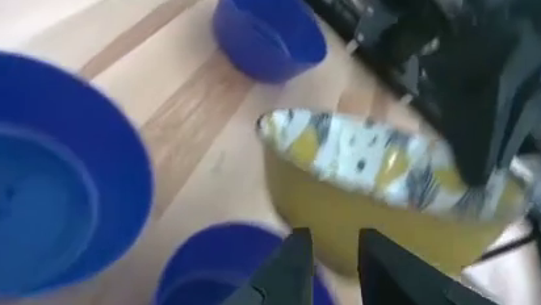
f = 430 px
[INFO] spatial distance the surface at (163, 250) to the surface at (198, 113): 119 millimeters.
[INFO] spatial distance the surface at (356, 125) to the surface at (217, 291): 128 millimeters.
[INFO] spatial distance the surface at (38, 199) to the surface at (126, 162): 47 millimeters.
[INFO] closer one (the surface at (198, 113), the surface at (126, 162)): The surface at (126, 162).
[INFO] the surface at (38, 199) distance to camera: 225 millimeters.
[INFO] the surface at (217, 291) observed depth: 257 millimeters.
